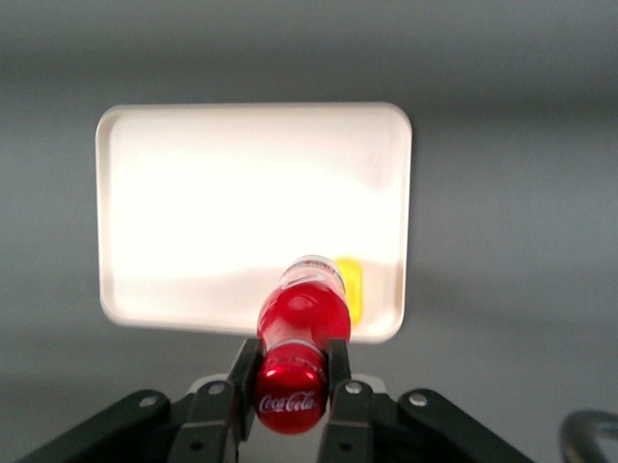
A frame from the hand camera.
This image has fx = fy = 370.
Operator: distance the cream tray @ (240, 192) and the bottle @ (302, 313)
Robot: They're about 11.4 in apart.
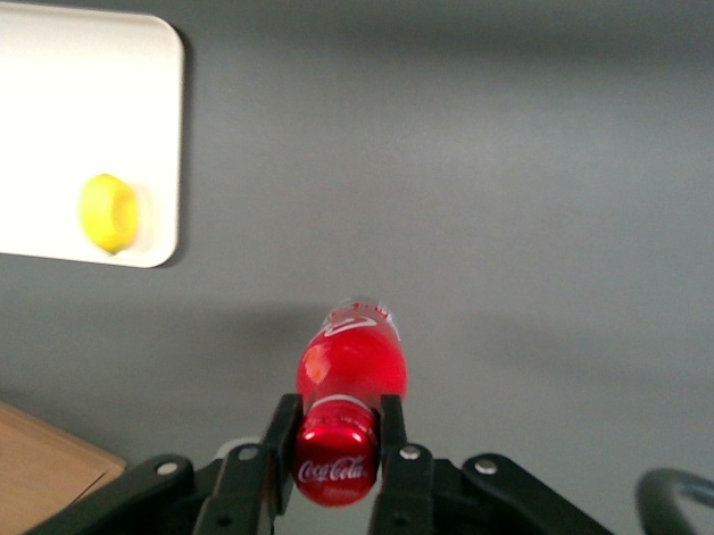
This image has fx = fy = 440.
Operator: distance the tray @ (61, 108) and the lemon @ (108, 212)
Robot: They're about 5.6 in apart.
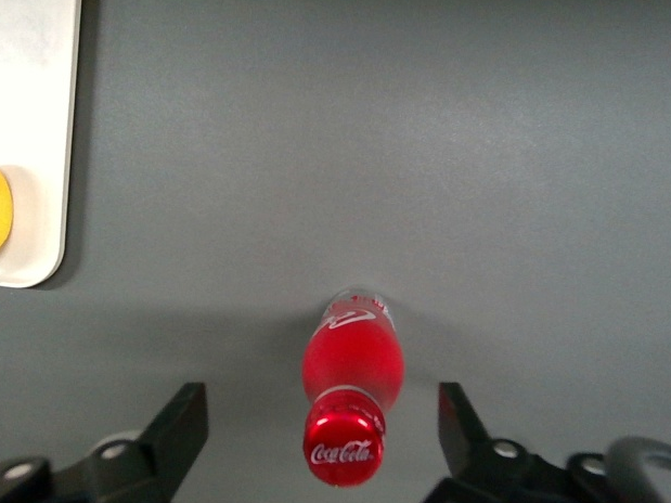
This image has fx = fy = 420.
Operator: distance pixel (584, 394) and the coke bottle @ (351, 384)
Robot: They're about 9.2 in apart.
